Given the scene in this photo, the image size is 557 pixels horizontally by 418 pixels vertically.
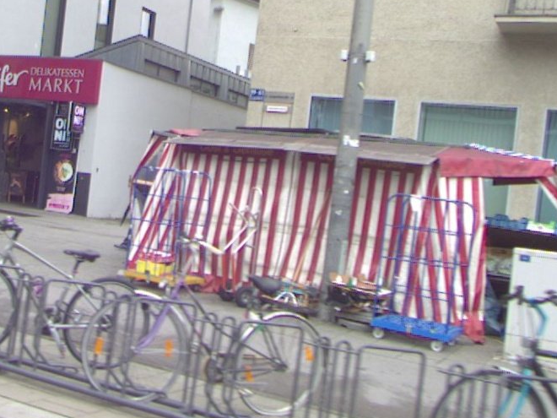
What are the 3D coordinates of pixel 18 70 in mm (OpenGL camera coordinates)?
(-7617, 3937, -23574)

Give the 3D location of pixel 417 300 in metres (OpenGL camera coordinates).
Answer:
(1.55, -1.00, -10.10)

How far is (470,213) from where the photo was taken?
1036 centimetres

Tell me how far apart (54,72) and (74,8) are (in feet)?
21.0

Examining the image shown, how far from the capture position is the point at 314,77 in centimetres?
2082

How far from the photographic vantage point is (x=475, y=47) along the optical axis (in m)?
19.5

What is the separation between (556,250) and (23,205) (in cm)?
1714

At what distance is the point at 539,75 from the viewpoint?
1910 centimetres

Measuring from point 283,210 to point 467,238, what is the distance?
7.32 feet

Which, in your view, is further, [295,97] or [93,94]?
[93,94]

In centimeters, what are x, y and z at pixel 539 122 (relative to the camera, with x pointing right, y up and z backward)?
(544, 179, -1907)

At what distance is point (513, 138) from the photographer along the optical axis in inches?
758

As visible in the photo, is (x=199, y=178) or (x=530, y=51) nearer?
(x=199, y=178)

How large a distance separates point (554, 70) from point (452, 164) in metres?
9.75

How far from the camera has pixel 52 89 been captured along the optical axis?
23079 mm

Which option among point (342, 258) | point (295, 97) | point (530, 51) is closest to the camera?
point (342, 258)

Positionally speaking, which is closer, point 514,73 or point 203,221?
point 203,221

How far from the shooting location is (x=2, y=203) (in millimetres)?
24250

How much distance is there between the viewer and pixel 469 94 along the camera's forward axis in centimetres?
1958

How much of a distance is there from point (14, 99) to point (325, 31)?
9337mm

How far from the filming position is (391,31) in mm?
20221

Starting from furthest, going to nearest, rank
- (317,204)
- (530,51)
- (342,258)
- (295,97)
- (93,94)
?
(93,94) > (295,97) > (530,51) > (317,204) > (342,258)

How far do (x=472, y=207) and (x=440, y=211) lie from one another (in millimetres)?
430
